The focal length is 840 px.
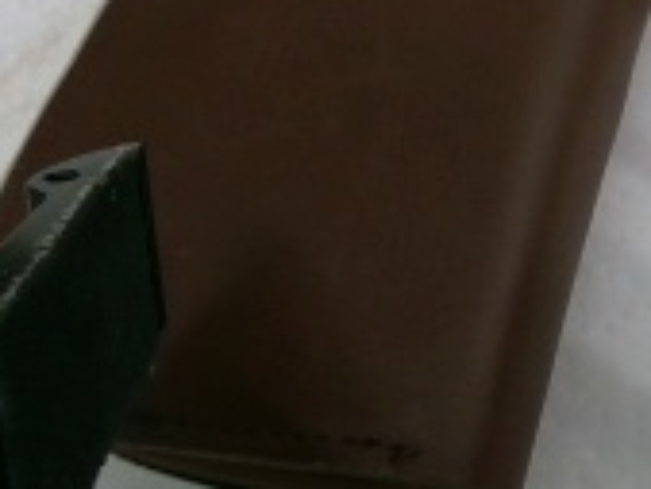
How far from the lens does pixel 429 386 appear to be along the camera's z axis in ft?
0.307

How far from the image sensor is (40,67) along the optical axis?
0.597 feet

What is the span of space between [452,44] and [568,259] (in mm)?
34

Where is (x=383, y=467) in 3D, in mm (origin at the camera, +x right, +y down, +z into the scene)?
(7, 25, 92)

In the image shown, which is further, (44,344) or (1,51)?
(1,51)

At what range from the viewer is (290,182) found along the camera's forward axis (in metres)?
0.102

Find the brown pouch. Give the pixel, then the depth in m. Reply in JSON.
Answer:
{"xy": [383, 144], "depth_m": 0.110}

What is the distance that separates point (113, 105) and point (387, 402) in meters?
0.058

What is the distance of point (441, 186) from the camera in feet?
0.341

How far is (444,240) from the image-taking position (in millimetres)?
101

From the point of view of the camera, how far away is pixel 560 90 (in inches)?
4.18

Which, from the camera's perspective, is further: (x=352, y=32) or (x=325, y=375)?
(x=352, y=32)

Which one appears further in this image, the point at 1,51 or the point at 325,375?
the point at 1,51

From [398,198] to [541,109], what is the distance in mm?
21

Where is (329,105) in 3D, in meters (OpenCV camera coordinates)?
(0.001, -0.019, 0.113)

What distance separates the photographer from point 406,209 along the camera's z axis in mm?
104

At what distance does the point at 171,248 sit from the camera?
0.336ft

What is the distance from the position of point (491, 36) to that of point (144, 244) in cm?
5.4
